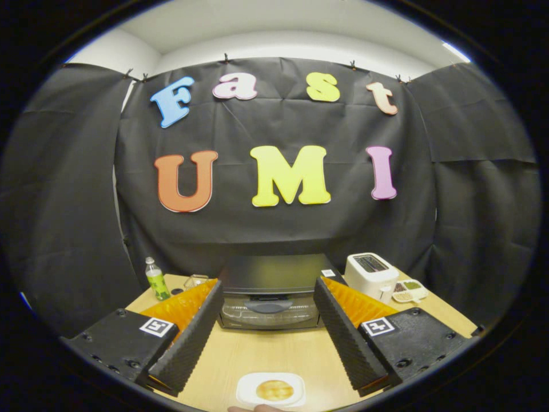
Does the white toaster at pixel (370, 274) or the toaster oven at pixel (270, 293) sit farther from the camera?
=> white toaster
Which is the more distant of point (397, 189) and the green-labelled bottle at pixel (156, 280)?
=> point (397, 189)
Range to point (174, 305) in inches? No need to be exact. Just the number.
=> 3
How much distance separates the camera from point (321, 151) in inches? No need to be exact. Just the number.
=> 32
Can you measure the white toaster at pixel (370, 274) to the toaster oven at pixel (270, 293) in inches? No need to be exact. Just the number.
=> 12
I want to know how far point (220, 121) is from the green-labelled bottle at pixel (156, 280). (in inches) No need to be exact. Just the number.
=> 33
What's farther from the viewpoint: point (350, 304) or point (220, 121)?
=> point (220, 121)
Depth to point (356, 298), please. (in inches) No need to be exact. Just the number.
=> 4
